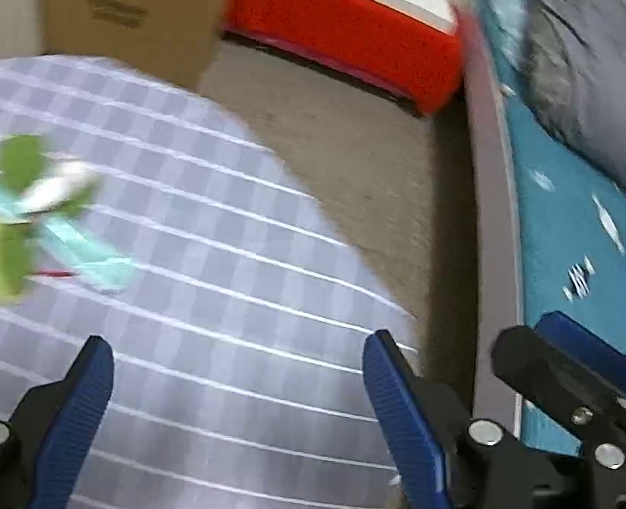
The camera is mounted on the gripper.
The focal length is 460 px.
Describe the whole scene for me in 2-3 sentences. An open gripper with blue ribbed pads is over a grey-lilac checked surface, with a blurry green, white and teal item on the left. A cardboard box and a bright red piece that looks like furniture are at the top, with bare brownish floor between. On the right is a teal patterned cover with a grey pillow-like item on it, behind a greyish-pink edge.
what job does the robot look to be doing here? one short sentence The gripper is open and empty over a checked surface, possibly moving to or from the blurry green, white and teal item, but the exact task isn't clear.
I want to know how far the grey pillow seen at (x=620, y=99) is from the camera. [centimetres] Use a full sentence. The grey pillow seen at (x=620, y=99) is at a depth of 97.0 centimetres.
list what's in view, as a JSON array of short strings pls ["gripper fingers with blue ribbed pads", "grey-lilac checked cloth", "blurry green, white and teal item", "cardboard box", "red furniture-like item", "brownish floor", "teal patterned cover", "grey pillow-like item"]
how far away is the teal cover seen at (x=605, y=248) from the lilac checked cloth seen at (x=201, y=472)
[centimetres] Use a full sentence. As the crow flies, the lilac checked cloth seen at (x=201, y=472) to the teal cover seen at (x=605, y=248) is 112.9 centimetres.
